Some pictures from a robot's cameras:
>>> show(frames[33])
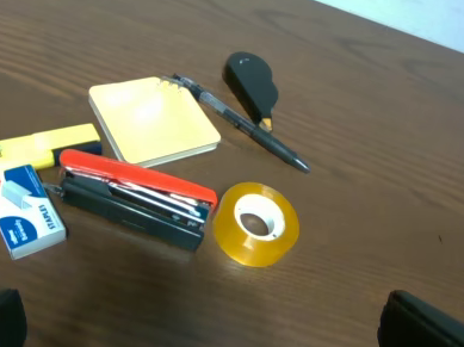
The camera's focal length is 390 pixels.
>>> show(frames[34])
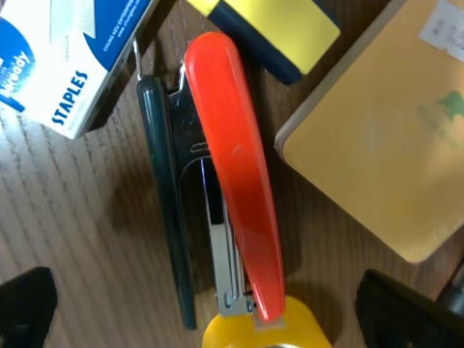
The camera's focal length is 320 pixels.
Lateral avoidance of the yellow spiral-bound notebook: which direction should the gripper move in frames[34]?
left
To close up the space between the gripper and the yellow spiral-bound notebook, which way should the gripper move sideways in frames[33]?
left
